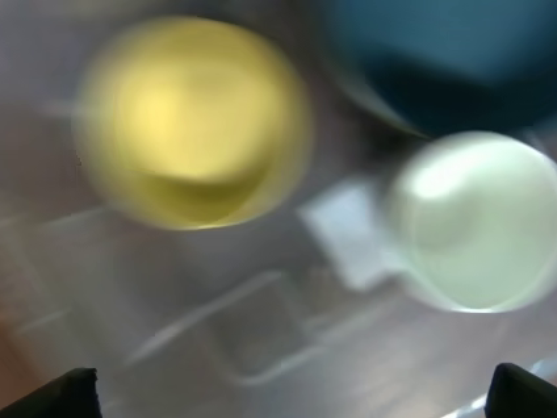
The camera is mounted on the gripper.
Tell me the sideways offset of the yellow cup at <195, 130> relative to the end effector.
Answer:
Left by 5.8 cm.
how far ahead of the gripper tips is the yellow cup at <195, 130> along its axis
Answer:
Around 21.0 cm.
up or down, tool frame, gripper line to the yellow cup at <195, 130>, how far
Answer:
Up by 1.3 cm.
